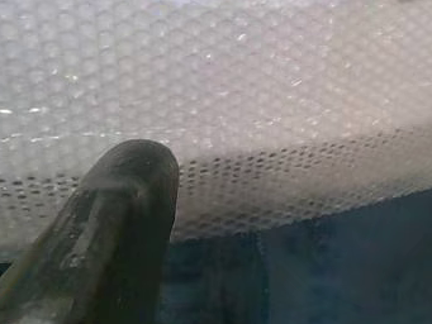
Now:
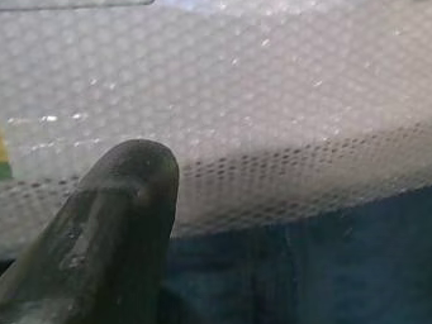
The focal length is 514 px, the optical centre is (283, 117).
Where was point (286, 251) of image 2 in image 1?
[258, 260]
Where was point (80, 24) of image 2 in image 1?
[40, 8]
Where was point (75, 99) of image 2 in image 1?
[33, 91]
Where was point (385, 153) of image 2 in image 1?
[363, 160]
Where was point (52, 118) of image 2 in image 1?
[7, 111]
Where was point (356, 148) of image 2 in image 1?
[334, 153]
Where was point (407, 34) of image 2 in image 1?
[390, 35]
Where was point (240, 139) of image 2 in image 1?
[212, 140]
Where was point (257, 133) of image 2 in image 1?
[231, 134]
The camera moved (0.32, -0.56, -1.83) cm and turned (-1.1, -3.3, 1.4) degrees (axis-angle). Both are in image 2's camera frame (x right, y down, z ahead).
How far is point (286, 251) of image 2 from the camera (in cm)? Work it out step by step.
Match in image 1: (258, 260)
Lens distortion: small
With the camera's turn undone = (258, 260) rotated by (1.1, 3.3, -1.4) degrees = (291, 249)
Parallax in x = 291 − 286 = 5 px, too small to triangulate
Depth by eye ≈ 39.9 cm
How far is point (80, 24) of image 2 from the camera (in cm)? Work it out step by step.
Match in image 1: (40, 8)
Lens distortion: small
With the camera's turn undone = (40, 8) rotated by (1.1, 3.3, -1.4) degrees = (72, 6)
Parallax in y = 6 − 24 = -18 px
Pixels from centre = 6 − 117 = -111 px
Depth = (focal length × move down − pixels from centre × move ahead) / parallax = (514 × (-0.56) − (-111) × (-1.83)) / (-18) = (-287.84 − 203.13) / (-18) = -490.97 / (-18) = 27.3 cm
